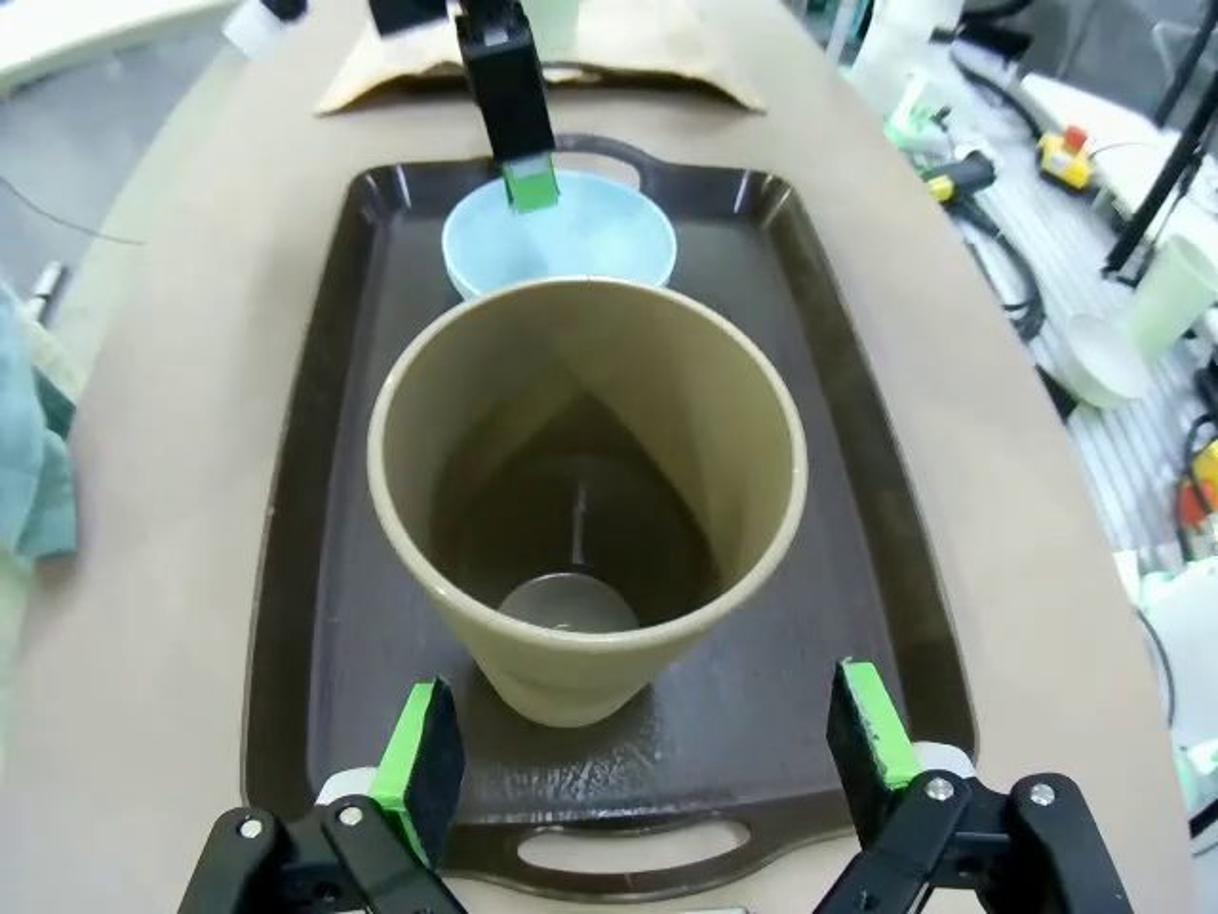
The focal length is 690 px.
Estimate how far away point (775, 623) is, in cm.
28.8
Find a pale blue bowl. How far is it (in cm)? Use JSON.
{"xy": [602, 229], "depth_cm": 33.2}
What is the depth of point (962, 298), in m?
0.425
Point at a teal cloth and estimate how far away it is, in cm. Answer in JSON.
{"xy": [44, 486], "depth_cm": 26.9}
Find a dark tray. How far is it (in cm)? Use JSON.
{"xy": [726, 737], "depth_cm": 25.9}
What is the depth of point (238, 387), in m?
0.331
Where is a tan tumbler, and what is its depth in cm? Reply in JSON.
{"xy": [590, 461], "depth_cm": 21.7}
